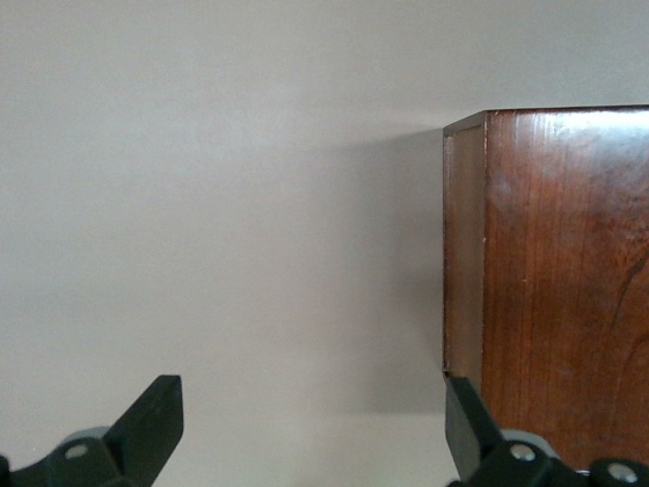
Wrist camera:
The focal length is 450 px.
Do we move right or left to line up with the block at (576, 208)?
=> right
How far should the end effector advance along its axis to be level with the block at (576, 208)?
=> 23.6 centimeters
